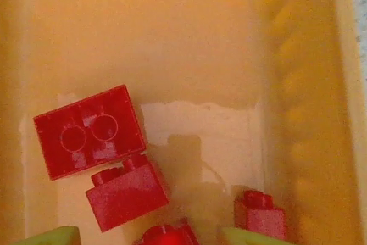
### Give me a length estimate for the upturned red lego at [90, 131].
1.9 in.

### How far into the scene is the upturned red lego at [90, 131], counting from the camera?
6.1 in.

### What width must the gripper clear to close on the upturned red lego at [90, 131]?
1.2 in.

